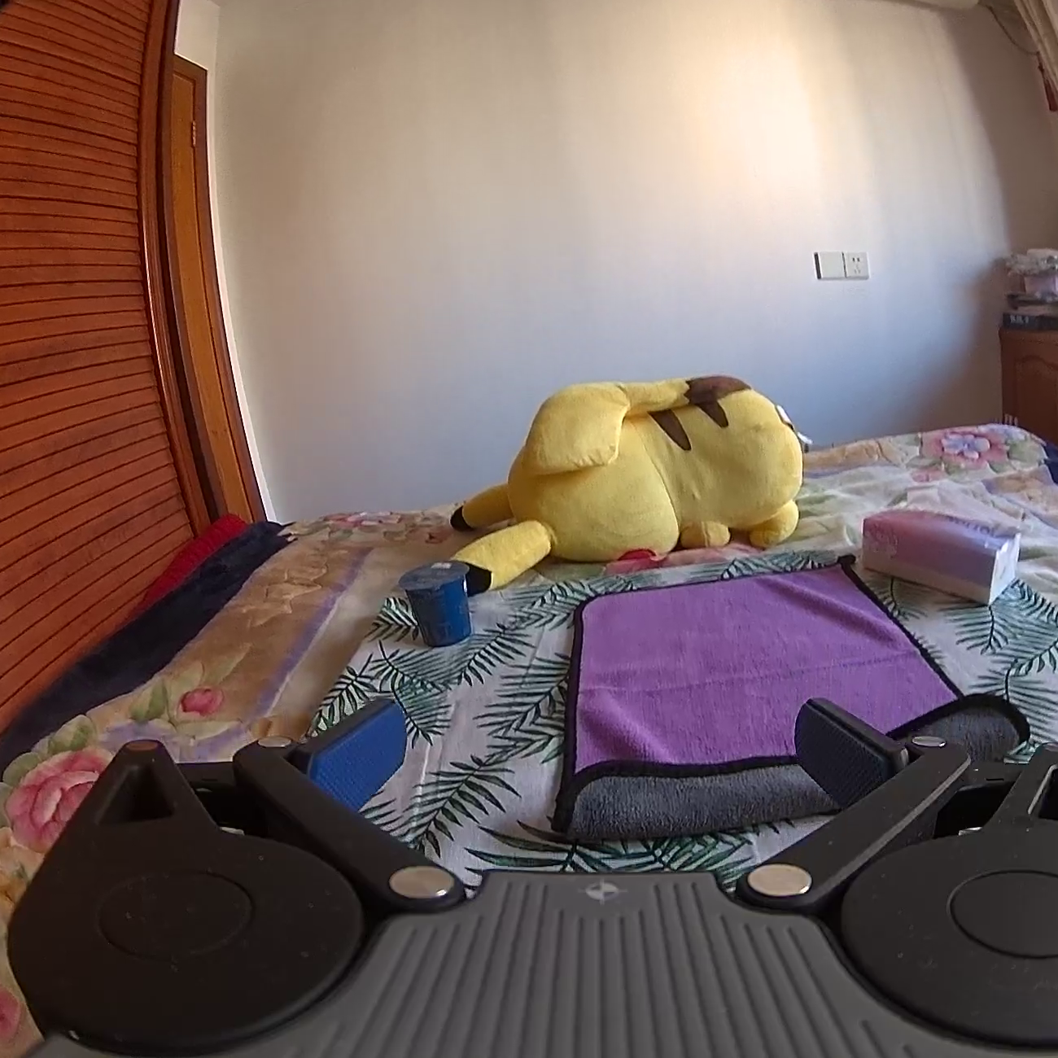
Q: Can the hand, opened 1 inch, get around the blue cup? Return a boolean.
A: False
Q: Seen from the camera, which is farther off, the large yellow plush toy or the purple towel? Reply in plain English.
A: Looks like the large yellow plush toy.
Q: How long would the blue cup be if I held it up to a ruler? Reply in plain English.
A: Approximately 3.0 inches.
